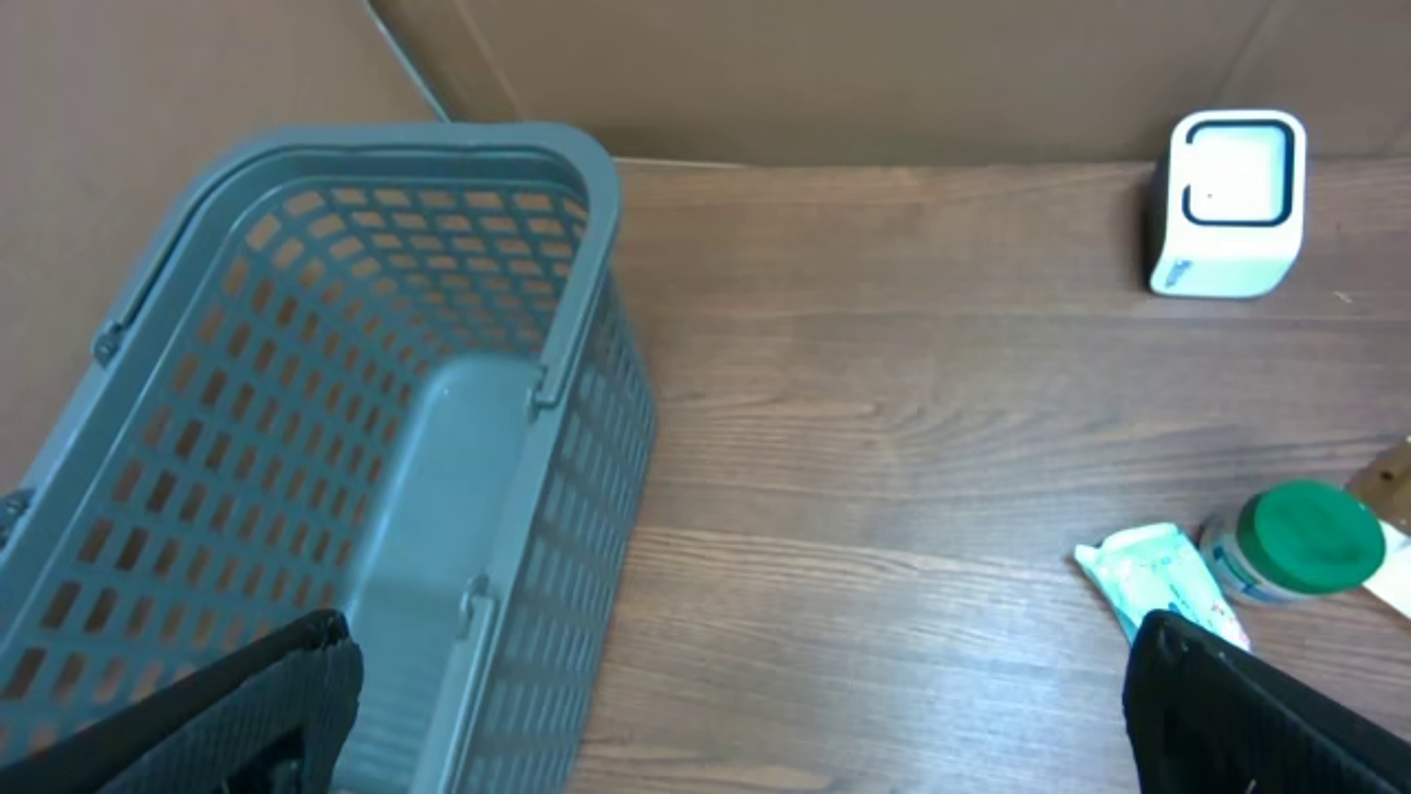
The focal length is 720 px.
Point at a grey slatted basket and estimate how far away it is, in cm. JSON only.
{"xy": [349, 440], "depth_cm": 59.0}
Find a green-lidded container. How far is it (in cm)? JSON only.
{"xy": [1295, 548], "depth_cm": 41.9}
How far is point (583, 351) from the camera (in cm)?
36.8
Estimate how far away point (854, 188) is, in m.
0.699
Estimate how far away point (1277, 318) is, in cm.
56.2
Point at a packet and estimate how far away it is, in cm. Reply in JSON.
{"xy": [1143, 565], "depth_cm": 48.7}
